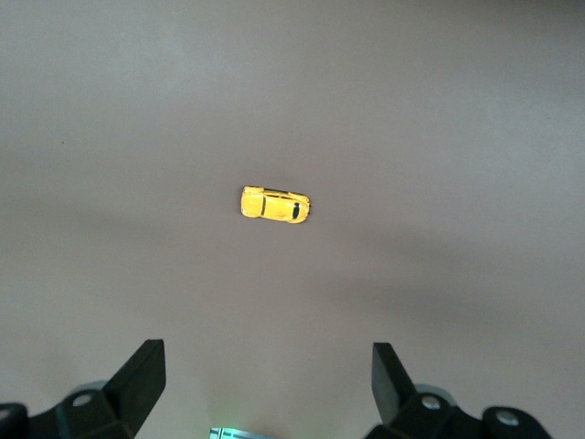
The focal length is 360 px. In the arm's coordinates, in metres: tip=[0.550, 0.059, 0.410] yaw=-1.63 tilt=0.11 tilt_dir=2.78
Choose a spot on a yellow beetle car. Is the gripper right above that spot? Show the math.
Yellow beetle car: pixel (260, 203)
Where the gripper would land: (292, 205)
Gap right in the image ≈ -0.048 m
Gap up in the image ≈ 0.003 m
Image right, in the arm's axes = (cos(yaw), sin(yaw)) = (cos(-1.63), sin(-1.63)) = (-0.059, -0.998)
Image up, in the arm's axes = (-sin(yaw), cos(yaw)) = (0.998, -0.059)
Move = gap right · image right + gap up · image up = -0.048 · (-0.059, -0.998) + 0.003 · (0.998, -0.059) = (0.006, 0.048) m
Target = tip + move = (0.550, 0.059) + (0.006, 0.048) = (0.556, 0.107) m
Length of the move = √(0.006² + 0.048²) = 0.048 m
Lined up (within 0.02 m)? 0.048 ≥ 0.02, so no
